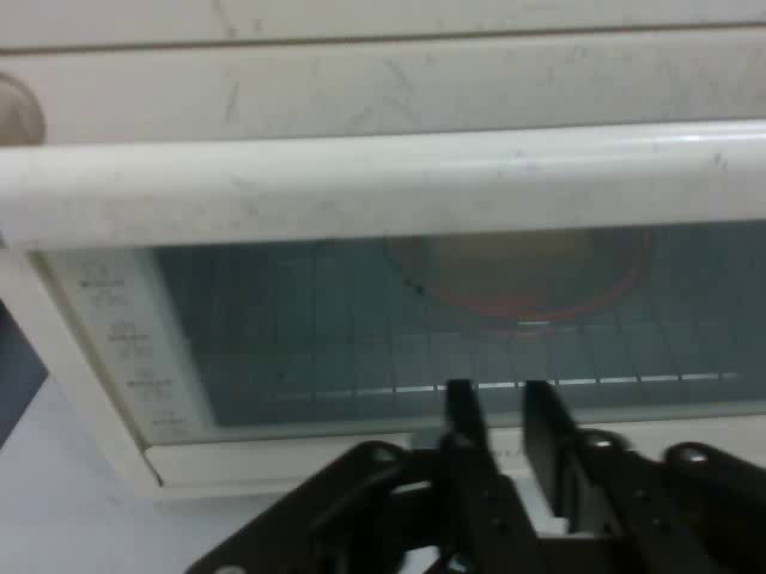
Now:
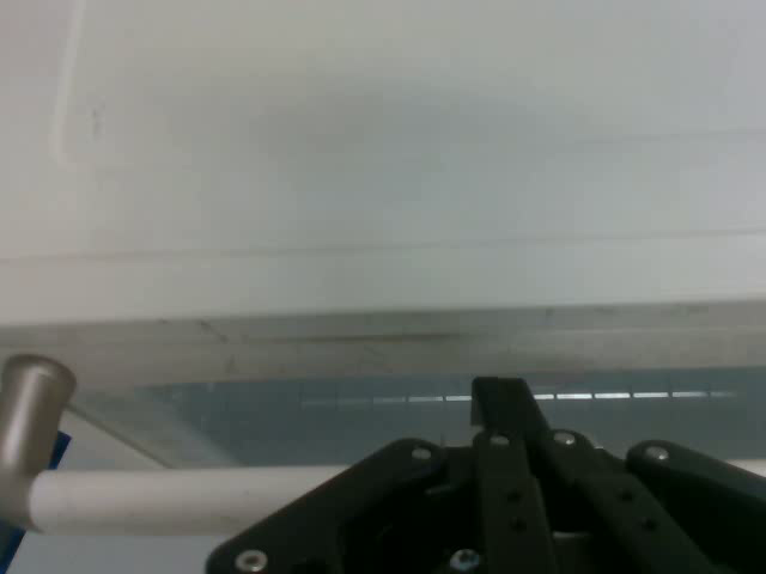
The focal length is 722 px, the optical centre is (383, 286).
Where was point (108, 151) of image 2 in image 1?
out of view
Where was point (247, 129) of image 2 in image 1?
out of view
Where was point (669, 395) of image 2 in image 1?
[679, 378]
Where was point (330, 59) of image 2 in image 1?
out of view
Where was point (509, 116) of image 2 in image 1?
out of view
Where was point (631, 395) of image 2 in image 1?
[638, 379]
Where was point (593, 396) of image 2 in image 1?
[597, 381]
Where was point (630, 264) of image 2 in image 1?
out of view
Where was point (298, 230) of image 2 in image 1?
out of view
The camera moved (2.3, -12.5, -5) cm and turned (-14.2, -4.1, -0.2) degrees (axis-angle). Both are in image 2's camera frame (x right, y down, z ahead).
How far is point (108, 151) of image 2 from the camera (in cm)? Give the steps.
Same point in image 1: out of view, so can't triangulate
Depth ≈ 23.8 cm
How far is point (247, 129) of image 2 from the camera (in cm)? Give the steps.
Same point in image 1: out of view, so can't triangulate
Depth ≈ 23.8 cm
